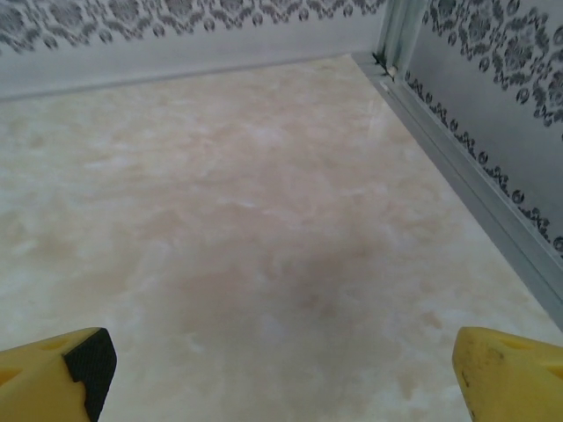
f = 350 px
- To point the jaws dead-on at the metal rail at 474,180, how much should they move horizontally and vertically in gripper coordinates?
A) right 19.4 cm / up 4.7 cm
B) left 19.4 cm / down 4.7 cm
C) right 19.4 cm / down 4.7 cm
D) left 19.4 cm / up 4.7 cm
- C
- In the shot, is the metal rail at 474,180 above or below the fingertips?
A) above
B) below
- A
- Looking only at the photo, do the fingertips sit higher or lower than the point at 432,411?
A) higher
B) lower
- A
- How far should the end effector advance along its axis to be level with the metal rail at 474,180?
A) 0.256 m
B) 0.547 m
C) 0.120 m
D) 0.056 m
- A
